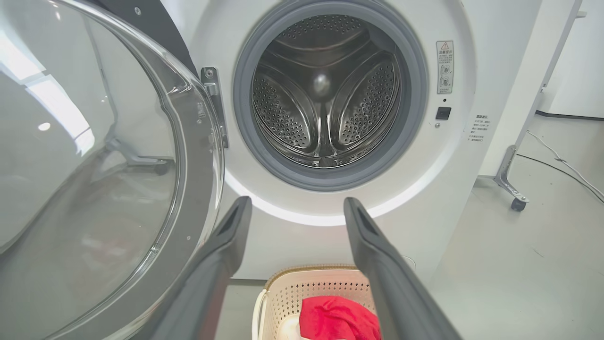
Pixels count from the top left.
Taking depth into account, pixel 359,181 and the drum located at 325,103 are 16.2cm apart.
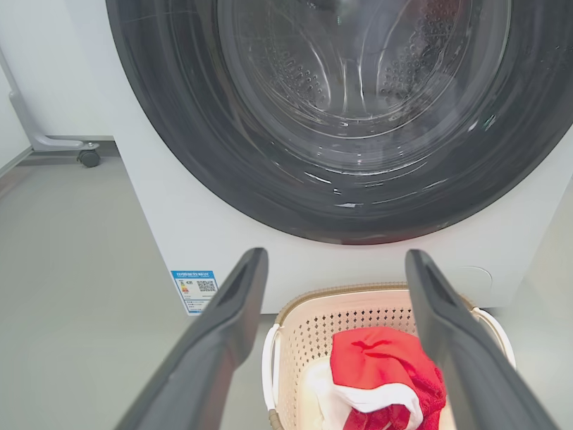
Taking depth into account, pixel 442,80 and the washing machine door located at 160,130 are 32.3cm apart.
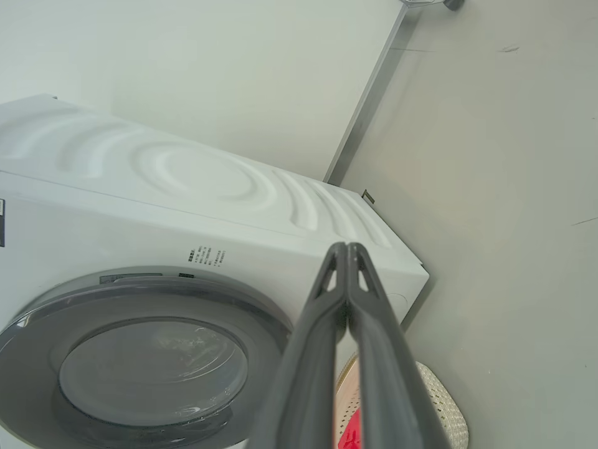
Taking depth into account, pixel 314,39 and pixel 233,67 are 19.3cm apart.
